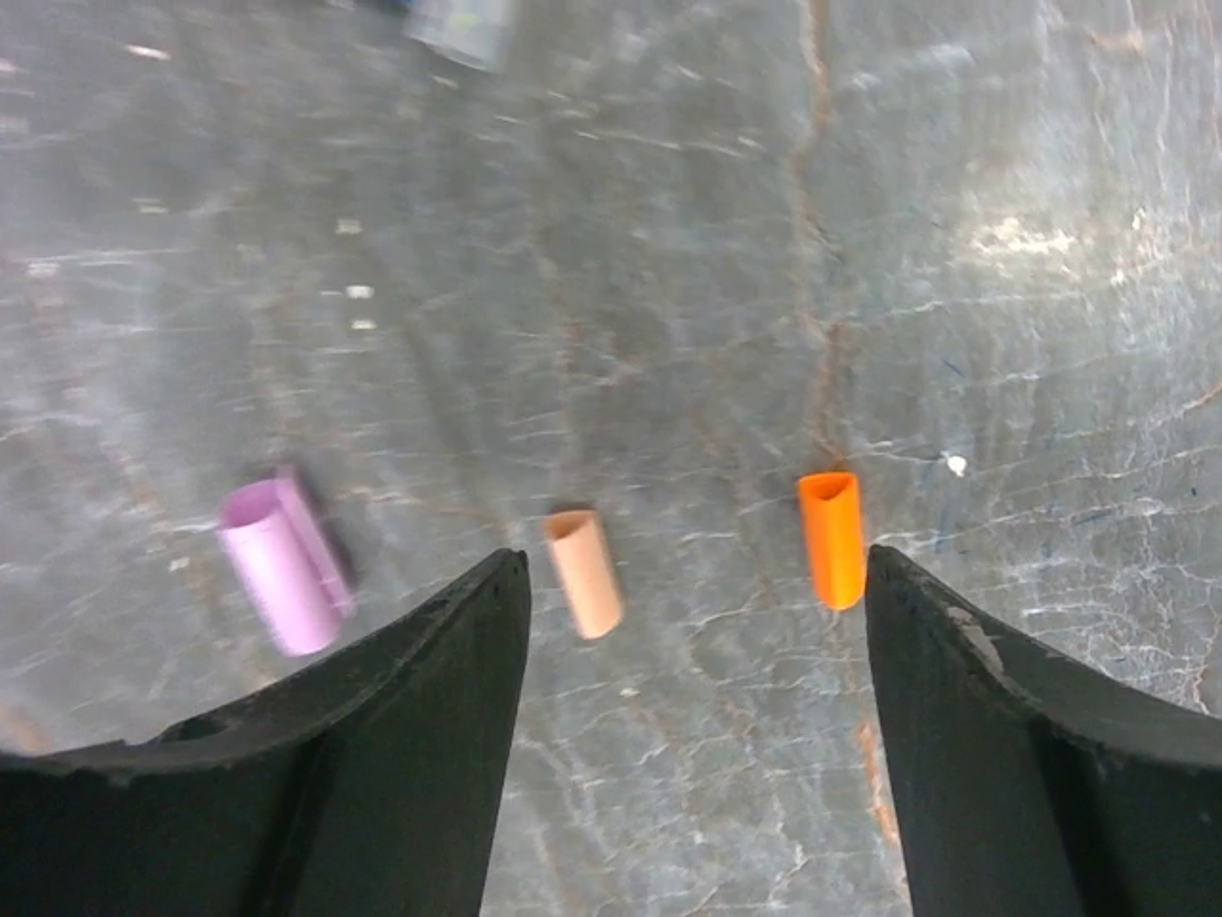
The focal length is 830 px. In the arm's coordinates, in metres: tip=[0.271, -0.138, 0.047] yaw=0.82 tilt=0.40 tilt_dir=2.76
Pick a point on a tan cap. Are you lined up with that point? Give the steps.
Tan cap: at (583, 574)
Spot straight below the gripper: (722, 458)
Gap right in the picture ≈ -0.031 m
Gap up in the picture ≈ -0.027 m
Picture right, in the arm's axes = (cos(yaw), sin(yaw)) = (cos(0.82), sin(0.82)) = (0.682, 0.731)
Picture up, in the arm's axes = (-sin(yaw), cos(yaw)) = (-0.731, 0.682)
Move = gap right * picture right + gap up * picture up = -0.031 * (0.682, 0.731) + (-0.027) * (-0.731, 0.682) = (-0.001, -0.041) m
Target = tip + move = (0.271, -0.138) + (-0.001, -0.041) = (0.270, -0.179) m
Length of the move = sqrt((-0.001)^2 + (-0.041)^2) = 0.041 m
Lined up (within 0.02 m)? 0.041 >= 0.02, so no
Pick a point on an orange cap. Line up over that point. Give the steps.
Orange cap: at (831, 537)
Spot straight below the gripper: (722, 458)
Gap right in the picture ≈ 0.025 m
Gap up in the picture ≈ -0.014 m
Picture right, in the arm's axes = (cos(yaw), sin(yaw)) = (cos(0.82), sin(0.82)) = (0.682, 0.731)
Picture up, in the arm's axes = (-sin(yaw), cos(yaw)) = (-0.731, 0.682)
Move = gap right * picture right + gap up * picture up = 0.025 * (0.682, 0.731) + (-0.014) * (-0.731, 0.682) = (0.027, 0.009) m
Target = tip + move = (0.271, -0.138) + (0.027, 0.009) = (0.298, -0.129) m
Length of the move = sqrt(0.027^2 + 0.009^2) = 0.028 m
Lined up before moving (within 0.02 m)? 0.028 >= 0.02, so no
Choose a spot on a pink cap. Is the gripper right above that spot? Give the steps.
Pink cap: at (281, 566)
Spot straight below the gripper: (722, 458)
Gap right in the picture ≈ -0.098 m
Gap up in the picture ≈ -0.023 m
Picture right, in the arm's axes = (cos(yaw), sin(yaw)) = (cos(0.82), sin(0.82)) = (0.682, 0.731)
Picture up, in the arm's axes = (-sin(yaw), cos(yaw)) = (-0.731, 0.682)
Move = gap right * picture right + gap up * picture up = -0.098 * (0.682, 0.731) + (-0.023) * (-0.731, 0.682) = (-0.050, -0.087) m
Target = tip + move = (0.271, -0.138) + (-0.050, -0.087) = (0.221, -0.225) m
Length of the move = sqrt((-0.050)^2 + (-0.087)^2) = 0.100 m
Lined up (within 0.02 m)? 0.100 >= 0.02, so no
